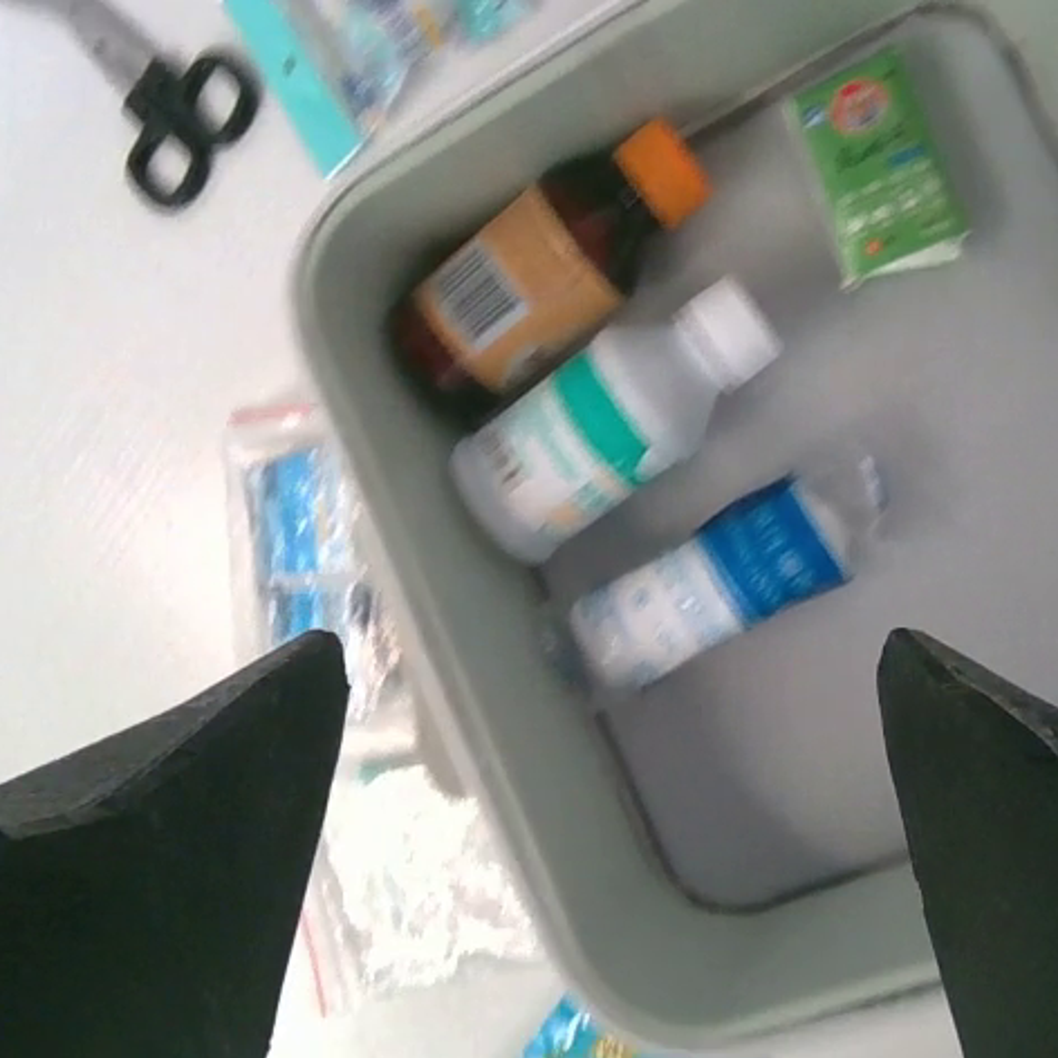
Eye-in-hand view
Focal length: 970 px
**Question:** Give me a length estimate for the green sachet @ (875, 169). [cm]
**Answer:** 6.0 cm

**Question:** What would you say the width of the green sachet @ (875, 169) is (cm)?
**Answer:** 3.2 cm

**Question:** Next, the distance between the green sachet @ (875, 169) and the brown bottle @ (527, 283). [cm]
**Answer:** 10.4 cm

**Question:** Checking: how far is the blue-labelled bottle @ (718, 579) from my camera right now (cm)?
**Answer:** 27.9 cm

